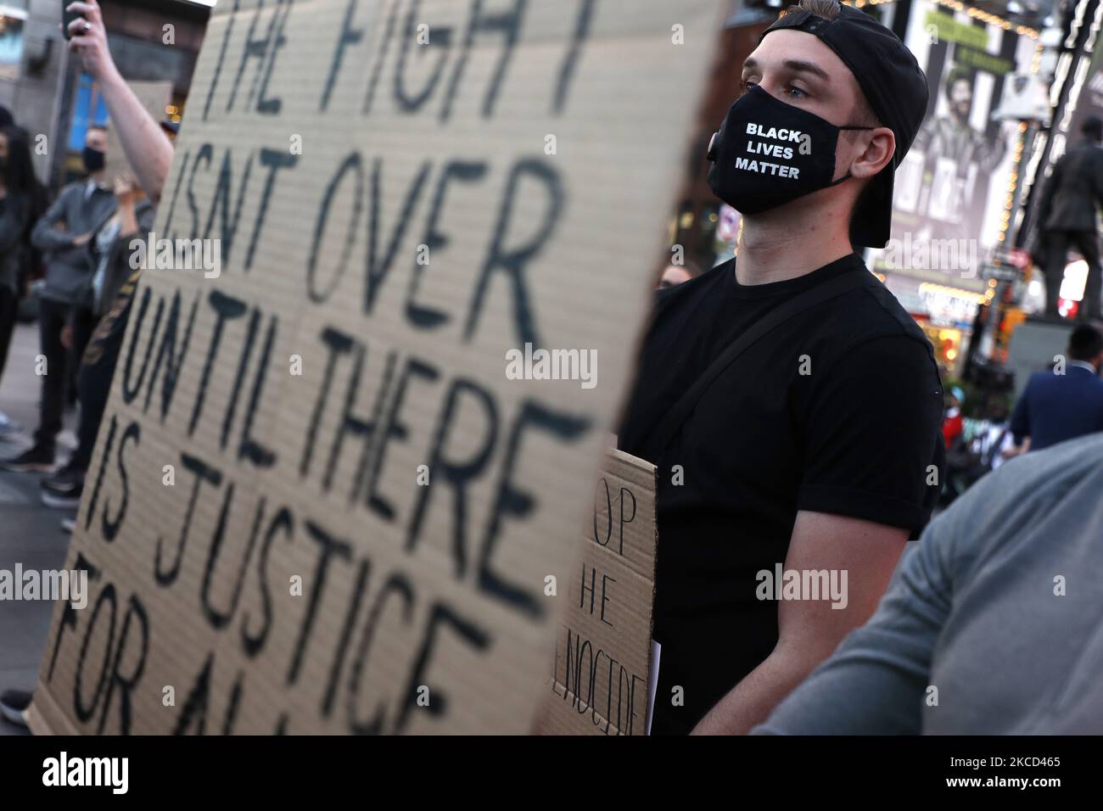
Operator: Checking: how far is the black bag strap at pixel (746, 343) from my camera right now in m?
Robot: 1.79 meters.
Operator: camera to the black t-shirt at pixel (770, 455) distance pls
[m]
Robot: It's 1.72 meters away.
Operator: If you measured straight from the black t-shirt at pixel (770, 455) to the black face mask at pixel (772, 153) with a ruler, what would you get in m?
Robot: About 0.35 meters, straight-line.
